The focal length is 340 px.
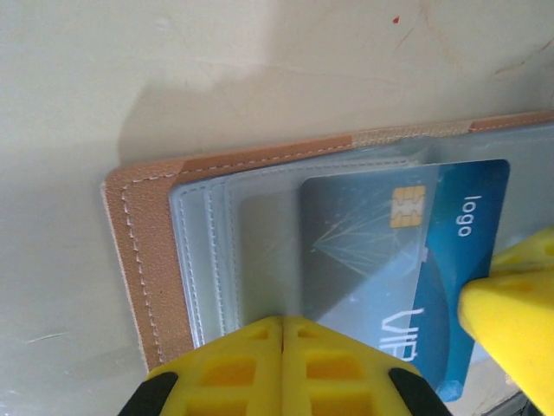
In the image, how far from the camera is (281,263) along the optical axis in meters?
0.09

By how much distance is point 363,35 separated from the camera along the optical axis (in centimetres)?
8.0

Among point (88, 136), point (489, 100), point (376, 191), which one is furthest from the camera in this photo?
point (489, 100)

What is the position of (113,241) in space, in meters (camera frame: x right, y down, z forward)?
(-0.035, 0.007, 0.073)

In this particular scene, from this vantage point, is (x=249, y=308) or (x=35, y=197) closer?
(x=35, y=197)

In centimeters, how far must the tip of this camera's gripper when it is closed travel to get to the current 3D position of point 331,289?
1.8

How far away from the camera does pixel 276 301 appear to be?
89 mm

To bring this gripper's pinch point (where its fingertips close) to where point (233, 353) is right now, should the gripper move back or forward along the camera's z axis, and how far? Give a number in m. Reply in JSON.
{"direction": "back", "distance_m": 0.022}

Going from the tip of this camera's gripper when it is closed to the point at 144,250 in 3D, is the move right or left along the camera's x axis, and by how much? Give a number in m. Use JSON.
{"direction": "left", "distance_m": 0.031}

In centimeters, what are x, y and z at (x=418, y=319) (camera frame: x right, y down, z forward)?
(4.3, 3.4, 10.2)

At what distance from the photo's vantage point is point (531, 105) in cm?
11.9

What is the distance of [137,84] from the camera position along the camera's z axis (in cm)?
6.4

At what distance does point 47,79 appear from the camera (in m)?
0.06

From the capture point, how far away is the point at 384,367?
0.210 ft

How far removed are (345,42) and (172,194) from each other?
5.3cm

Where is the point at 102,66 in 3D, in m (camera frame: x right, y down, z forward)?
(-0.031, -0.025, 0.060)

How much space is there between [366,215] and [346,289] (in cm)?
2.3

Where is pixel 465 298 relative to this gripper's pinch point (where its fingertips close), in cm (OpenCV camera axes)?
(5.2, -0.9, 0.3)

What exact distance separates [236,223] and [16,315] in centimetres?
5.0

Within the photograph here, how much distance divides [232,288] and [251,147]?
0.03 m

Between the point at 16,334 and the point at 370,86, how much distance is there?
9.9 centimetres

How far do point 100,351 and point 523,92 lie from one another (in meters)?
0.15

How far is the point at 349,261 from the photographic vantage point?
0.09m

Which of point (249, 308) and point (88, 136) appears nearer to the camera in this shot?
point (88, 136)

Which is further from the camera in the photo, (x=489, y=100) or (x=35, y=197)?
(x=489, y=100)

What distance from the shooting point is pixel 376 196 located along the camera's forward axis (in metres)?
0.09

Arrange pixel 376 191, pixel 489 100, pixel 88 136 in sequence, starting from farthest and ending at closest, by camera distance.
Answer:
1. pixel 489 100
2. pixel 376 191
3. pixel 88 136
